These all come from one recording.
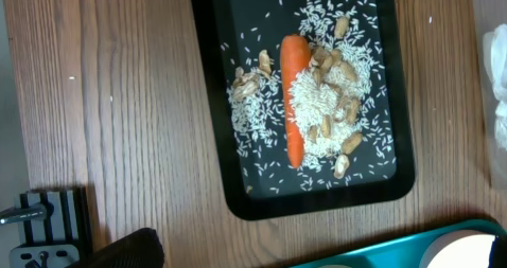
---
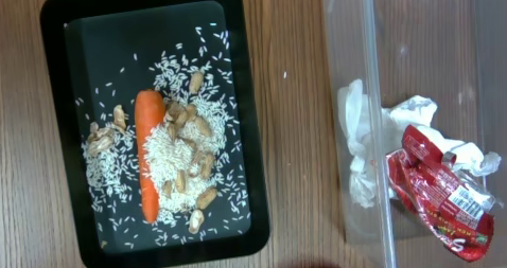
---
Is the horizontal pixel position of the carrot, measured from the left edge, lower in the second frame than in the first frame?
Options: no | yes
yes
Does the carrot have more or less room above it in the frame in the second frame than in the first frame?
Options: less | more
more
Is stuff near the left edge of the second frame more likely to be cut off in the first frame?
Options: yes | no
no
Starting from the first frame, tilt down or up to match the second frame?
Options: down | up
up
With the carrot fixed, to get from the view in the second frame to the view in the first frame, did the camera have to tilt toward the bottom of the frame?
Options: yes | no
yes
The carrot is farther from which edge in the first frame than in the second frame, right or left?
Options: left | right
left
